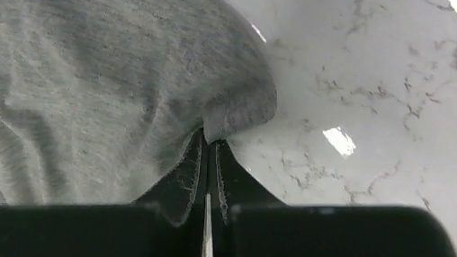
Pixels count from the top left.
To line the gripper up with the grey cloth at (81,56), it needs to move six centimetres left.
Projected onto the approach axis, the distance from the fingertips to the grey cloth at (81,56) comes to four centimetres.
